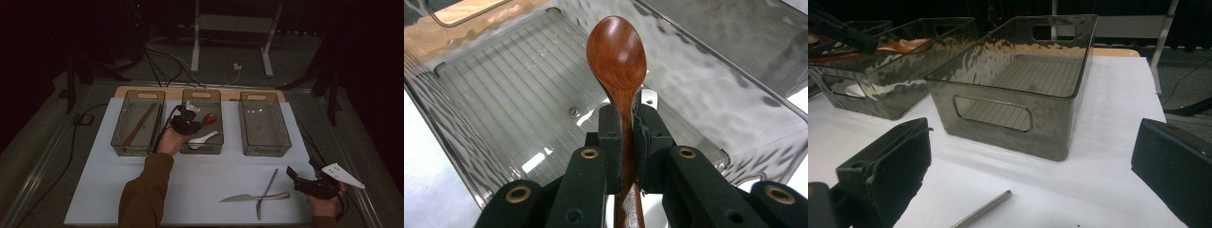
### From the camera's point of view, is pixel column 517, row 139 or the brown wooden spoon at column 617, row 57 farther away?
Pixel column 517, row 139.

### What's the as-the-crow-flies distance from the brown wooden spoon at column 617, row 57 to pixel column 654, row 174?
2.8 inches.

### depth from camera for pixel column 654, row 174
2.8 inches.

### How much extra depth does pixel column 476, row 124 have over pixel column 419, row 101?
2.9 inches.

